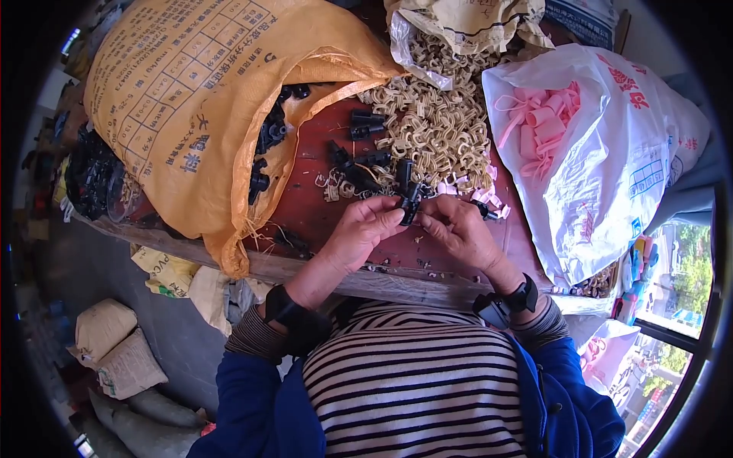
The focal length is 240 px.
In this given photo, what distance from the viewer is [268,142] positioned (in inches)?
12.35

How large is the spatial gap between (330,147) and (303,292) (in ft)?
0.724

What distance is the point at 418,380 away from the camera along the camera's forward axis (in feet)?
0.518

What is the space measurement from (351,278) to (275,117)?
0.915ft

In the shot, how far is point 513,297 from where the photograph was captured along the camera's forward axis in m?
0.272

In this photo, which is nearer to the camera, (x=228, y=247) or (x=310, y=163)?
(x=228, y=247)

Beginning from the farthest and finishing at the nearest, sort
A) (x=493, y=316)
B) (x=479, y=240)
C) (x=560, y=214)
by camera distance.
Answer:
1. (x=560, y=214)
2. (x=493, y=316)
3. (x=479, y=240)

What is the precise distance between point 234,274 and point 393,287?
241mm

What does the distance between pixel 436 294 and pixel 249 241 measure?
11.69 inches

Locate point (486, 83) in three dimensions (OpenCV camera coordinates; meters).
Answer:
(0.209, -0.278, 0.318)

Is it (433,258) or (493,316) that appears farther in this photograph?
(433,258)

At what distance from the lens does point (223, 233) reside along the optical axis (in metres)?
0.299

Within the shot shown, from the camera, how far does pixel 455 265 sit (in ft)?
1.195

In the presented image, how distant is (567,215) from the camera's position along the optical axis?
12.87 inches

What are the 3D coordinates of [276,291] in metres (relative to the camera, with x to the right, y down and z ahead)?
(-0.118, 0.068, 0.272)

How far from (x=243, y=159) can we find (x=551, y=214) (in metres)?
0.487

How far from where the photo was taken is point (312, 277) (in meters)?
0.270

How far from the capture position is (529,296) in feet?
0.828

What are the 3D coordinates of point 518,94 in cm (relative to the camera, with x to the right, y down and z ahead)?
(29.0, -28.1, 32.9)

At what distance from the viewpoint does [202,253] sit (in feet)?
1.081

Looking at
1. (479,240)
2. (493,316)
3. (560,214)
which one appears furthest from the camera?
(560,214)

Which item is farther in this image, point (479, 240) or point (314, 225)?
point (314, 225)

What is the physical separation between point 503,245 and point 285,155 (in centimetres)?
40.0
